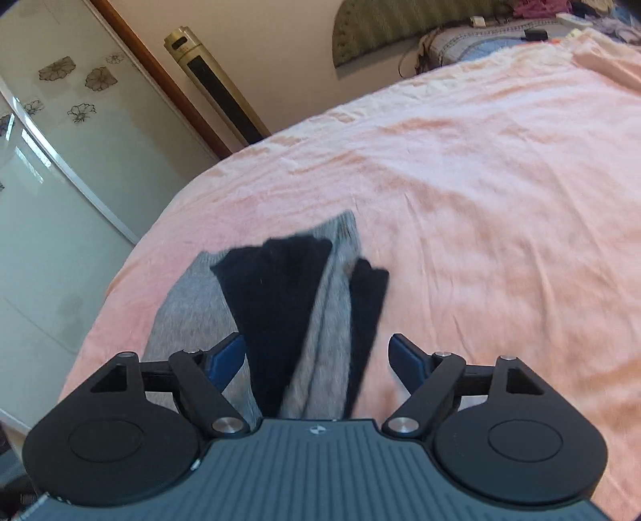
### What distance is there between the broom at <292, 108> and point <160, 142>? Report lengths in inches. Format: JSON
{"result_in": null}

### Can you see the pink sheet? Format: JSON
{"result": true}

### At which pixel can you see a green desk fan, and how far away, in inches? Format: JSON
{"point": null, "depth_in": null}

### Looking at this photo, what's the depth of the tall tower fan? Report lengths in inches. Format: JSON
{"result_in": 39.9}

